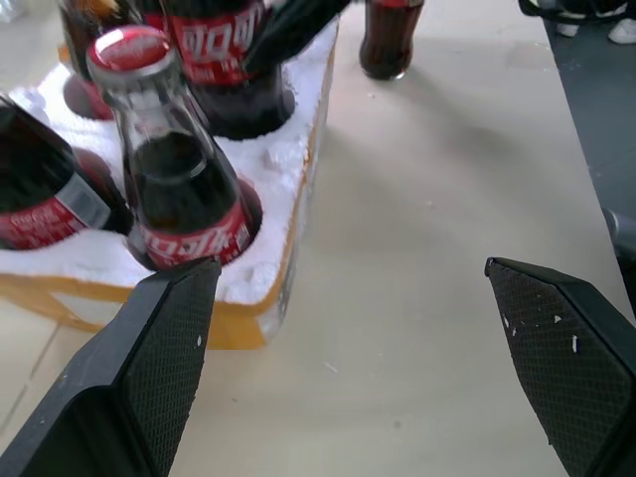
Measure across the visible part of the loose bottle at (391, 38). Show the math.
Physical size ≈ 4.8 cm
Edges: (364, 35), (413, 41)
Size in the image = √((413 − 364)² + (41 − 35)²) = 49 px
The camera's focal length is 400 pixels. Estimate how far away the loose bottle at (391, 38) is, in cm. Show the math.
Depth = focal length × physical size ÷ size in the image = 400 × 4.8 ÷ 49 = 39.2 cm
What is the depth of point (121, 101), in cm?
11.8
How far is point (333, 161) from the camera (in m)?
0.33
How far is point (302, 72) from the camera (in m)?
0.25
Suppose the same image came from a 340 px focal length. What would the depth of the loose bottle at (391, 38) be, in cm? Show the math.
Depth = focal length × physical size ÷ size in the image = 340 × 4.8 ÷ 49 = 33.3 cm
